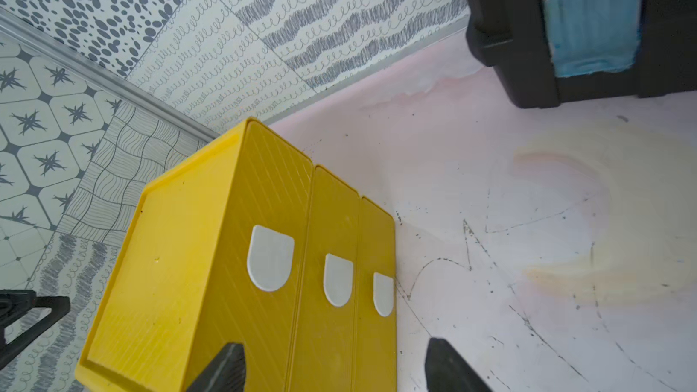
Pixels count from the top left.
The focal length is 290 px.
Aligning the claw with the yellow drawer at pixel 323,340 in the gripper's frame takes 0.3 inches to the left and 4.2 inches down.
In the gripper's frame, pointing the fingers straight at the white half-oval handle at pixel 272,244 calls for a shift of 1.7 inches to the left and 1.2 inches down.
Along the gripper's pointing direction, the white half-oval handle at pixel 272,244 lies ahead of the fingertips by 3.9 inches.
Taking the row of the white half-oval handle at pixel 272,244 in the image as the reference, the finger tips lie below it.
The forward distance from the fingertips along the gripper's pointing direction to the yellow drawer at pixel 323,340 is 3.5 inches.
